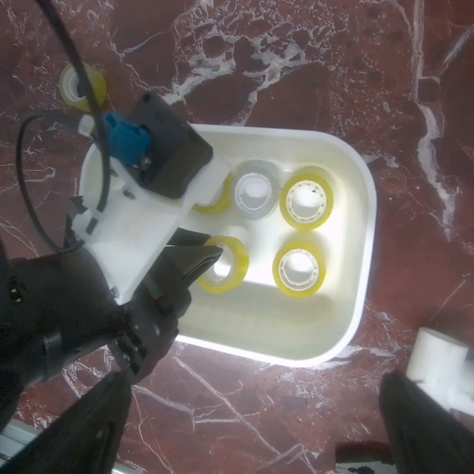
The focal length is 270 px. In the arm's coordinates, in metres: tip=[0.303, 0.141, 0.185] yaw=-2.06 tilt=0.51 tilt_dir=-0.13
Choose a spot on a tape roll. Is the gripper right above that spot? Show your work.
Tape roll: pixel (221, 279)
Spot straight below the gripper: (286, 293)
Error right in the image ≈ -0.061 m
Error up in the image ≈ 0.011 m
Image right, in the arm's axes = (cos(yaw), sin(yaw)) = (cos(-2.06), sin(-2.06)) = (-0.470, -0.883)
Image up, in the arm's axes = (-sin(yaw), cos(yaw)) = (0.883, -0.470)
Move = error right * image right + error up * image up = -0.061 * (-0.470, -0.883) + 0.011 * (0.883, -0.470) = (0.038, 0.049) m
Target = tip + move = (0.303, 0.141) + (0.038, 0.049) = (0.341, 0.190) m
Length of the move = sqrt(0.038^2 + 0.049^2) = 0.062 m
Lined up (within 0.02 m)? 0.062 >= 0.02, so no
